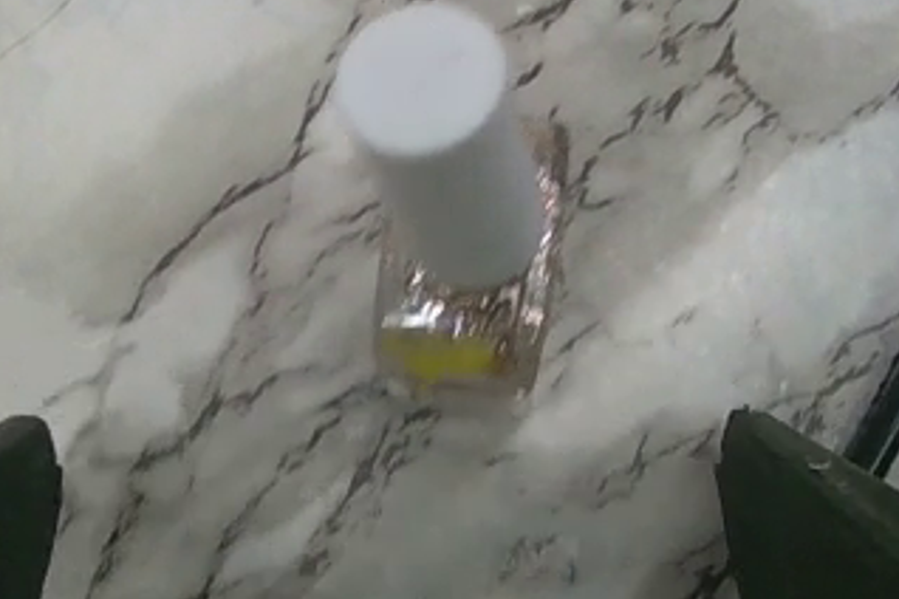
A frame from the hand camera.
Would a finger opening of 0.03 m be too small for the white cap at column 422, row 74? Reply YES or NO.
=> NO
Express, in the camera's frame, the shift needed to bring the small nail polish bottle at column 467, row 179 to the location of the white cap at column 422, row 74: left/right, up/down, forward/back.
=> left 0.004 m / up 0.009 m / back 0.004 m
